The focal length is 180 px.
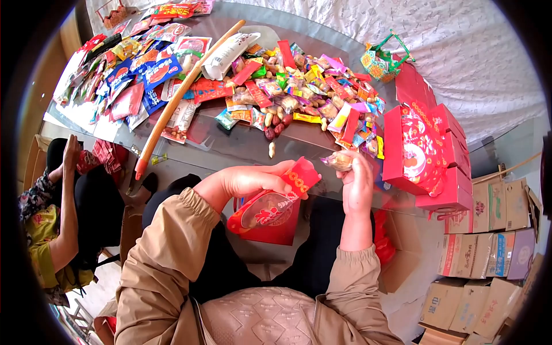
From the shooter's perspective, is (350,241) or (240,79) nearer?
(350,241)

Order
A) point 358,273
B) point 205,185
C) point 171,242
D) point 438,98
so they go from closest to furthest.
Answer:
point 171,242 → point 205,185 → point 358,273 → point 438,98

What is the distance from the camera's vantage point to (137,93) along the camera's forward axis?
0.32 metres

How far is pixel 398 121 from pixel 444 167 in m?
0.25

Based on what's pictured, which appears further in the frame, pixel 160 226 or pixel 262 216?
pixel 262 216

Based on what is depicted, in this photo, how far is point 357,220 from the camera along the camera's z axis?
0.32 metres

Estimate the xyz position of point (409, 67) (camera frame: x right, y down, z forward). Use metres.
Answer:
(0.728, -0.638, 0.705)

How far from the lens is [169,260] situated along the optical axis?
202 mm

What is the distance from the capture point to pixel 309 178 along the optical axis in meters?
0.29

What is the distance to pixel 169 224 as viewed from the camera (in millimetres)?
222

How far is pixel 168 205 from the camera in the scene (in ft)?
0.79

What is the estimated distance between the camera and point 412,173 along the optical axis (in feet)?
1.53

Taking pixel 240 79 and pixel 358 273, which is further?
pixel 240 79

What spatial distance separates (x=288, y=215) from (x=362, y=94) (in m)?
0.51

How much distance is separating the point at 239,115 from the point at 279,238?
0.42 metres

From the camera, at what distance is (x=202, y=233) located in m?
0.25

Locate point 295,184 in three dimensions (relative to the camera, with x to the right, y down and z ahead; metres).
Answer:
(0.016, 0.015, 0.292)

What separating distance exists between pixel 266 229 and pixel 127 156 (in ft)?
2.56

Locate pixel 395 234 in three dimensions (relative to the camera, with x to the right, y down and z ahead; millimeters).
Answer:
(610, 329, 815)

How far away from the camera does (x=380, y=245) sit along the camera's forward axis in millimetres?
820

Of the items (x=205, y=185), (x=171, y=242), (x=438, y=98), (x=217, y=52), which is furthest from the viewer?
(x=438, y=98)

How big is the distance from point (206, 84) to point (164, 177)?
0.62m

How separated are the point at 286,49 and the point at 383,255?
1.09m
